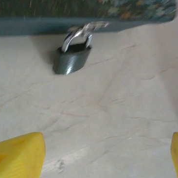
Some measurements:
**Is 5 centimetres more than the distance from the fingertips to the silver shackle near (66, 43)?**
No.

